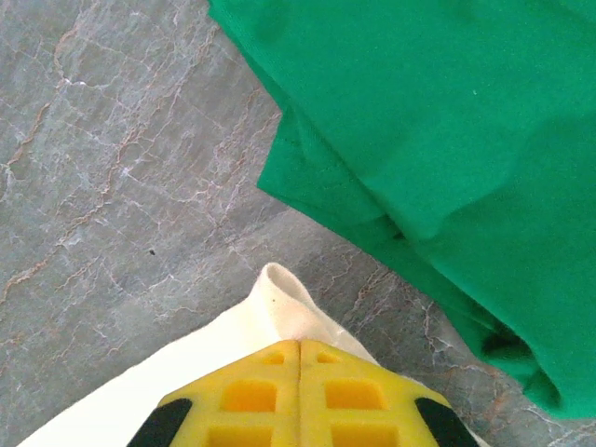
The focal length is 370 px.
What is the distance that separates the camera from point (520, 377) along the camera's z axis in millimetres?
125

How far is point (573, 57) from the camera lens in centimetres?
9.7

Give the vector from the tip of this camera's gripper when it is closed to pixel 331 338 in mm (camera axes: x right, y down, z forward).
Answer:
(9, 3, 24)

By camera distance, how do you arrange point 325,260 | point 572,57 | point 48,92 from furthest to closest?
point 48,92 > point 325,260 > point 572,57

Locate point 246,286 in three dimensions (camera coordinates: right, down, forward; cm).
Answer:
(-2.3, 2.7, 15.2)

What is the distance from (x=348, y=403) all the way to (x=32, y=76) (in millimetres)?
199

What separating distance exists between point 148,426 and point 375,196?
0.08 meters

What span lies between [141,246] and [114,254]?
14 mm

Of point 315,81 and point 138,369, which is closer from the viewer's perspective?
point 315,81

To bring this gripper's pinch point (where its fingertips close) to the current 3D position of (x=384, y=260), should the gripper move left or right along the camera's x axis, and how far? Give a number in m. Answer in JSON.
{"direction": "right", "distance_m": 0.029}

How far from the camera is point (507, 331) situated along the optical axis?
12.2 centimetres

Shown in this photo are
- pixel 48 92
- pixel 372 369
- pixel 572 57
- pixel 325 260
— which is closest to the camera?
pixel 372 369

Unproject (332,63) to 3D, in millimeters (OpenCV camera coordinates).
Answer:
(9, -48, 110)

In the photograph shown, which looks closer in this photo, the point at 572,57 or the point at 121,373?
the point at 572,57

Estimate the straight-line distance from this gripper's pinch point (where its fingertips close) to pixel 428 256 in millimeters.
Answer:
49

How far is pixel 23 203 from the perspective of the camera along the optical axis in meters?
0.17

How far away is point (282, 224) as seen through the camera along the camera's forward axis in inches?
5.83

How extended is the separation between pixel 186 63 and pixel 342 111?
0.09 metres

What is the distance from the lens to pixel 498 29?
101 millimetres

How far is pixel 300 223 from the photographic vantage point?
14.7 centimetres

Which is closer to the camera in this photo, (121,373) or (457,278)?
(457,278)

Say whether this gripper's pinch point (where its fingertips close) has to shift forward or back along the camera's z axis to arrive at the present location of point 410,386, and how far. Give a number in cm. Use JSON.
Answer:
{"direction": "back", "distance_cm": 2.7}

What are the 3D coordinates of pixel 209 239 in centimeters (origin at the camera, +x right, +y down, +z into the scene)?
(-3.9, 0.8, 15.5)

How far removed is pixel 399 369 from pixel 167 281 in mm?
103

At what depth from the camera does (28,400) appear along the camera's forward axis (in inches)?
6.87

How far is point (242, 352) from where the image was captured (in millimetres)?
144

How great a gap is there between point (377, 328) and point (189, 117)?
11.7 centimetres
